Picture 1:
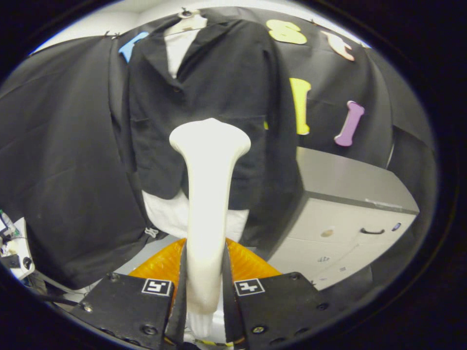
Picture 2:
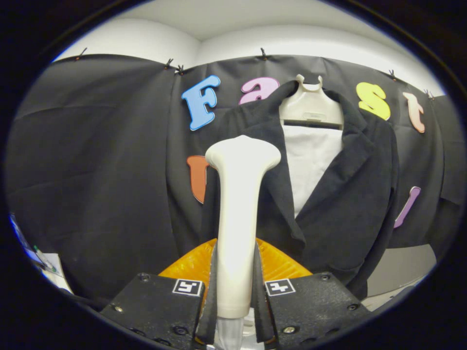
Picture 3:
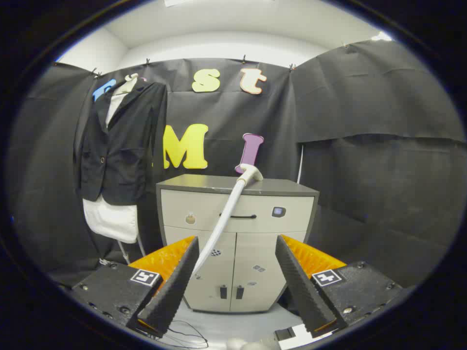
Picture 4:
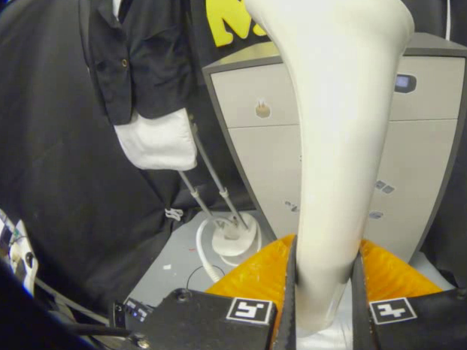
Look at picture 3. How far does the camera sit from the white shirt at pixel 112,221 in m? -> 0.468 m.
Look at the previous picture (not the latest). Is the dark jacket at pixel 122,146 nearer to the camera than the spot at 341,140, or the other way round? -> The dark jacket at pixel 122,146.
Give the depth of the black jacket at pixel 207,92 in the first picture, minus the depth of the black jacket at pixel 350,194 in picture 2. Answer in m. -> 0.059 m.
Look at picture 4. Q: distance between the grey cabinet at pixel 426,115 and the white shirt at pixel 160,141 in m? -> 0.678 m.
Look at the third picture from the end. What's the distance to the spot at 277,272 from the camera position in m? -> 0.079 m.
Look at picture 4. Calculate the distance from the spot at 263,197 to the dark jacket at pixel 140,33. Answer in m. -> 0.625 m.
